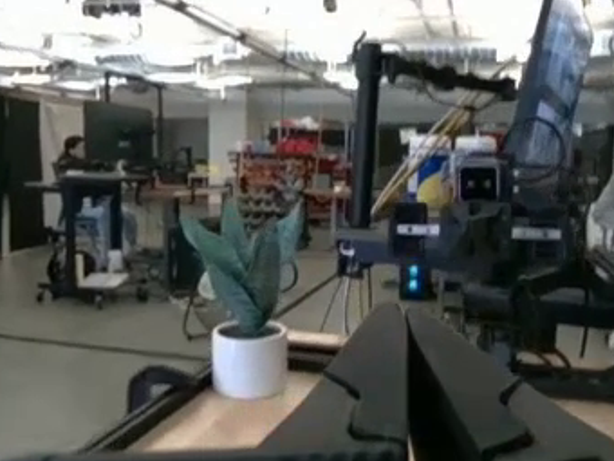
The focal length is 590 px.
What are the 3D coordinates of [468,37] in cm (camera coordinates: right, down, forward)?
(127.7, -152.2, 450.3)

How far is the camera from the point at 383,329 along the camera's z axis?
0.09m

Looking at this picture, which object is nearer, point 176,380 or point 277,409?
point 277,409

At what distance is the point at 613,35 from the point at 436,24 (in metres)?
1.28

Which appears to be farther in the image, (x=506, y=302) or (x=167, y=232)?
(x=167, y=232)

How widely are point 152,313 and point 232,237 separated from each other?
307.5 cm

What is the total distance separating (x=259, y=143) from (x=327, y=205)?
0.74 metres

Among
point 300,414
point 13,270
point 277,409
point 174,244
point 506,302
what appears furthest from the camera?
point 13,270

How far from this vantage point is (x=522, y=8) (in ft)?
14.20

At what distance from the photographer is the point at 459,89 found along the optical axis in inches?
47.32

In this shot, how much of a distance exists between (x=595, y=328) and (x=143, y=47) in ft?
15.56

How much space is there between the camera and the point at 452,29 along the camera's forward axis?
445.8cm

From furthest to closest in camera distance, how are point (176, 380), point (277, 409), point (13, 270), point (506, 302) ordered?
point (13, 270), point (506, 302), point (176, 380), point (277, 409)

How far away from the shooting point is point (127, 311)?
144.75 inches

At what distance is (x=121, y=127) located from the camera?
4.00m

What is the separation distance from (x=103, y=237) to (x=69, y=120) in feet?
5.08

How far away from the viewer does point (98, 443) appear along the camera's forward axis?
21.37 inches

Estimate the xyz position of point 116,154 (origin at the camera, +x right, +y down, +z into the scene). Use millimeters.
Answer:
(-1247, -501, 3977)

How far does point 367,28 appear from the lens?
4530 mm

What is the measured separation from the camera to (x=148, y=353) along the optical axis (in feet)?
9.95

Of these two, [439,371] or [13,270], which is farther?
[13,270]

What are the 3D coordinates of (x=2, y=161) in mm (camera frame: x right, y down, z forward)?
(-2309, -524, 4653)

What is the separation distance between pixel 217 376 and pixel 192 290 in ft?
11.57
